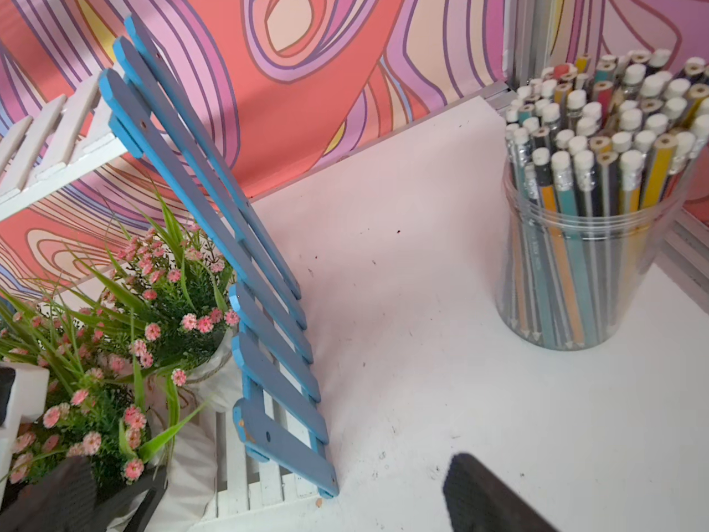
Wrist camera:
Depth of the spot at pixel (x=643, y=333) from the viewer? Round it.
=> Roughly 34 centimeters from the viewpoint.
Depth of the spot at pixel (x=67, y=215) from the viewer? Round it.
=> Roughly 51 centimeters from the viewpoint.
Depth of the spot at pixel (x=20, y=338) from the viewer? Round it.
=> Roughly 27 centimeters from the viewpoint.
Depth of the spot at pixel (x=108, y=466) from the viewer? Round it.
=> Roughly 22 centimeters from the viewpoint.
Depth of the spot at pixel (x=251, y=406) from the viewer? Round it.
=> Roughly 20 centimeters from the viewpoint.
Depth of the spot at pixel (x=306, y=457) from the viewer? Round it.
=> Roughly 26 centimeters from the viewpoint.
